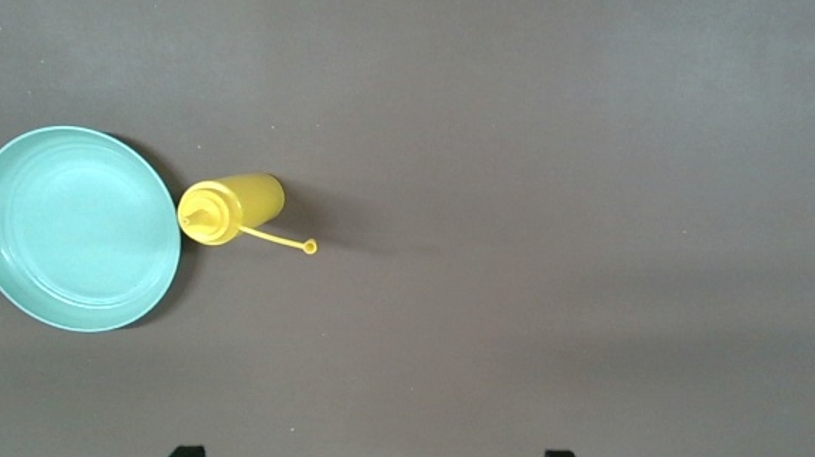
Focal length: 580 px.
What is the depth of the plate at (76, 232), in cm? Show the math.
Actual size ≈ 19.6 cm
Opposite edges: (75, 128), (75, 330)
Apparent size = 330 - 128 = 202 px
Depth = focal length * actual size / apparent size = 580 * 19.6 / 202 = 56.3 cm
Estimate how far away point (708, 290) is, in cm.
57.1
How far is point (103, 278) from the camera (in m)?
0.571
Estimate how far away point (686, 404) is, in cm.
59.6
